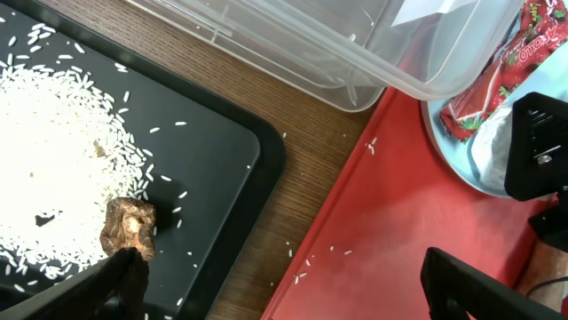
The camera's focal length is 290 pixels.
the rice crumbs at pixel (x=53, y=151) to the spot at (x=359, y=185) dist:
20.8 cm
the spot at (x=155, y=67) observed depth:
17.9 cm
depth at the rice crumbs at pixel (x=53, y=151):
17.7 cm
the black tray at pixel (x=223, y=151) → the spot at (x=226, y=164) length:
0.9 cm
depth reading for the spot at (x=388, y=198):
23.1 cm
range the spot at (x=331, y=236) to the spot at (x=264, y=201):
6.3 cm
the black tray at pixel (x=223, y=151) depth from viewpoint:
19.9 cm
